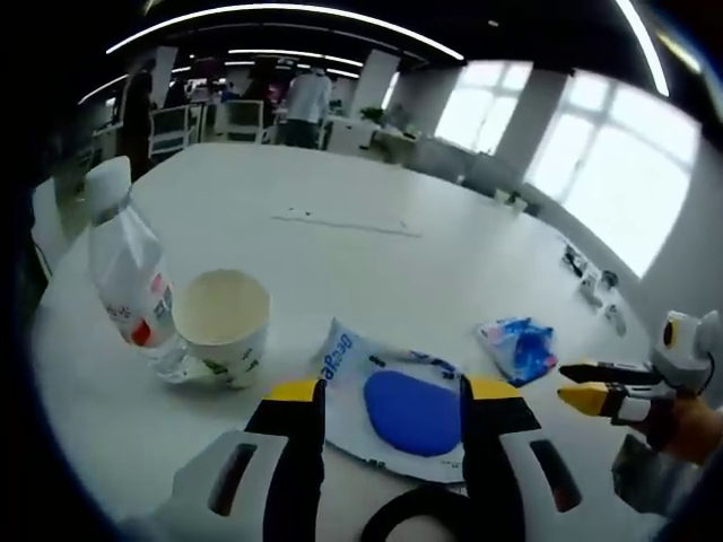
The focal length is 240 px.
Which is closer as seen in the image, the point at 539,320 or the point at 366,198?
the point at 539,320

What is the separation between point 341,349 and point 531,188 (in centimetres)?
286.5

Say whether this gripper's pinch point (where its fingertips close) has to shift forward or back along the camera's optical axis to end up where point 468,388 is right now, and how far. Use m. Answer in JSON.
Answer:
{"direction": "back", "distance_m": 0.036}

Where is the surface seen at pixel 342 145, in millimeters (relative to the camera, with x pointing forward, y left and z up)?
(2678, 527, 1683)

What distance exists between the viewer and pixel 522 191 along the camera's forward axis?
2357mm

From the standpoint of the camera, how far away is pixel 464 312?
1.110 feet

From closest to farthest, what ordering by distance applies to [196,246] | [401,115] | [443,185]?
[196,246] < [443,185] < [401,115]

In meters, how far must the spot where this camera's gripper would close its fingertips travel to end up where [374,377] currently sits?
0.090

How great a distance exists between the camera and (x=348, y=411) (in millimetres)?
174

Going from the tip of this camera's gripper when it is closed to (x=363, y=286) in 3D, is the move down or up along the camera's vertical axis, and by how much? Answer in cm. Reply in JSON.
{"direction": "up", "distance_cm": 4.0}

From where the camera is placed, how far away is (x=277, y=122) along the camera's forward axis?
2.095m

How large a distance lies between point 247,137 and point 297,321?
2.582 metres

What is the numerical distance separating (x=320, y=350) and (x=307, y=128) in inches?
107.03

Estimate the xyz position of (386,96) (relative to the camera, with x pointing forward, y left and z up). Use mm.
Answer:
(4451, -57, 4252)

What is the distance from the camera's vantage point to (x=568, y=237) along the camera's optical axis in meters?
1.849

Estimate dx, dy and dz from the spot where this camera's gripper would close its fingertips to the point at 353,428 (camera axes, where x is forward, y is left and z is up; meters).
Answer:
(0.038, 0.022, -0.069)

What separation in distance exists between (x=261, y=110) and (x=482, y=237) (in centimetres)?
236.7

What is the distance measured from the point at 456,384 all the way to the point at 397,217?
1.273 ft

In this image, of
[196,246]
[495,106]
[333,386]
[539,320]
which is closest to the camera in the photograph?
[333,386]

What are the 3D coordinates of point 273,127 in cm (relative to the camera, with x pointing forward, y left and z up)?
(207.6, 123.2, 168.1)

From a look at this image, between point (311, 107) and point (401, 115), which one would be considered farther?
point (401, 115)

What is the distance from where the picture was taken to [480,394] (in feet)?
0.261

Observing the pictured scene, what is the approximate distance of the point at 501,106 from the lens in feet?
8.063

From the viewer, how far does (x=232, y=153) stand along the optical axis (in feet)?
1.952

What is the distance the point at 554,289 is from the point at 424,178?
2.214ft

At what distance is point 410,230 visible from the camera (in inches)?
19.26

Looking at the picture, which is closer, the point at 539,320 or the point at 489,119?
the point at 539,320
